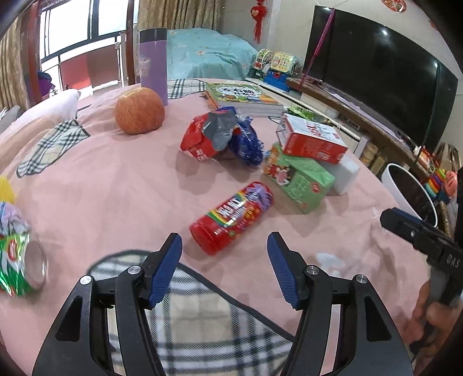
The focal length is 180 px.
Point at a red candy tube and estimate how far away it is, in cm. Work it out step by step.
Position in the image: (232, 216)
Opposite edges: (223, 202), (244, 231)
Apparent span = √((244 - 223)² + (231 - 202)²) = 36 px
Physical span ≈ 3.3 cm
Distance = focal length · physical span / apparent span = 180 · 3.3 / 36 = 16.5 cm
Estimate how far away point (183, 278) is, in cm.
13.5
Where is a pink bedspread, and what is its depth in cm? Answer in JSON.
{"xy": [115, 185], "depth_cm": 19.4}
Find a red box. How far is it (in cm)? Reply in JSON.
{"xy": [313, 138], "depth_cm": 17.5}
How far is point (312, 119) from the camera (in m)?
0.358
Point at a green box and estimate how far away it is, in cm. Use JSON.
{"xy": [299, 178], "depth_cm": 18.7}
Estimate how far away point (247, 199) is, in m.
0.170
